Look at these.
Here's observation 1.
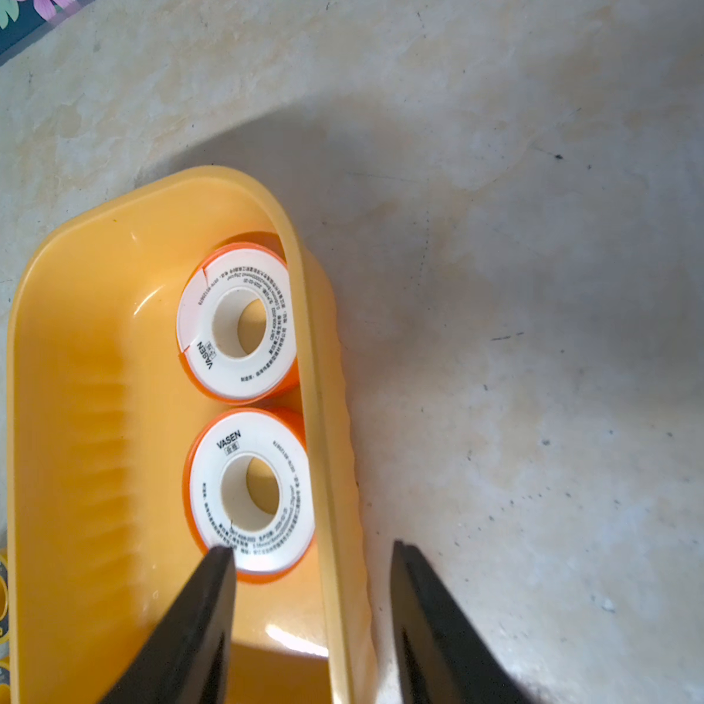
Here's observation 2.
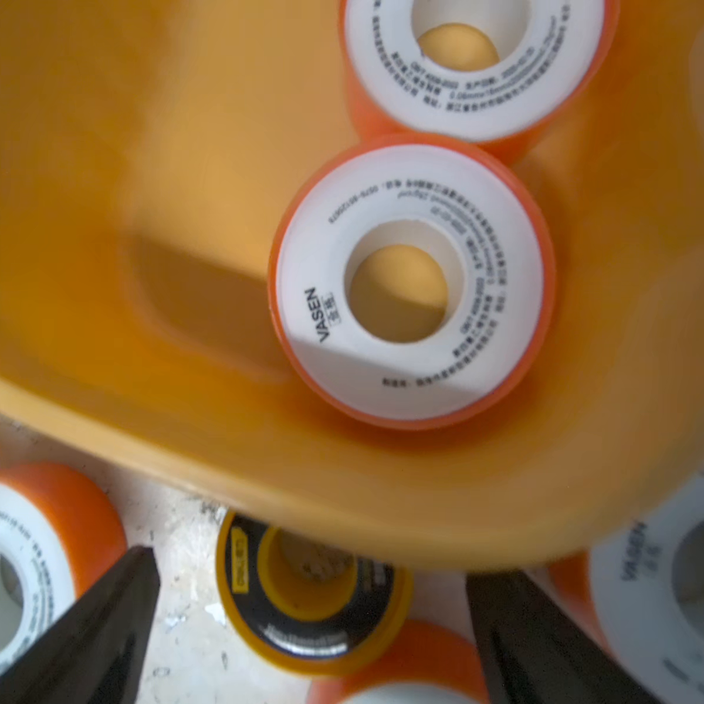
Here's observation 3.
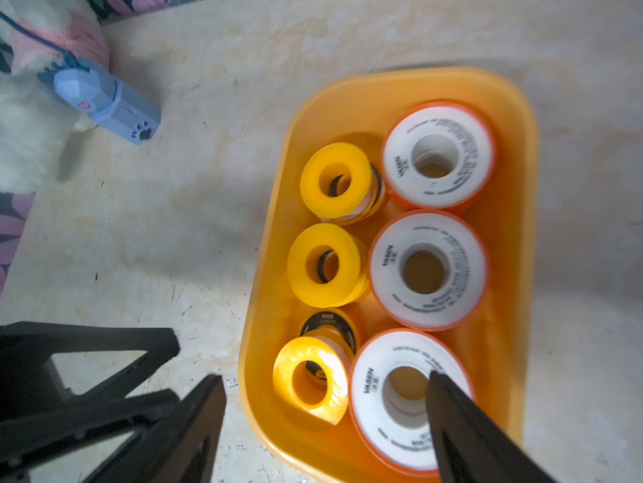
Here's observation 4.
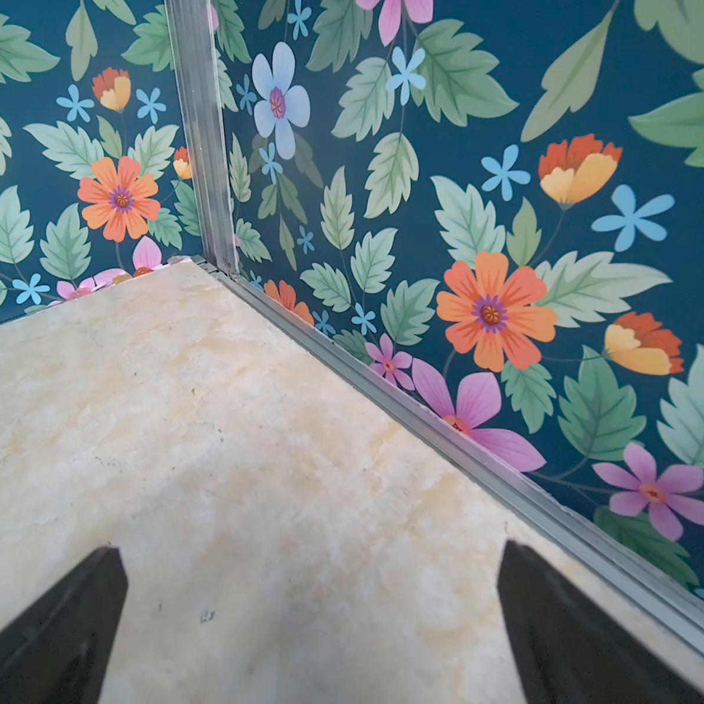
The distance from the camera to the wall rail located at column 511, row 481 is 278 mm.
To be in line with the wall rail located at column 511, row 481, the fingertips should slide 150 mm to the right.
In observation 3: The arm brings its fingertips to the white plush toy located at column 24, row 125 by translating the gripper 311 mm to the left, 58 mm up and 239 mm forward.
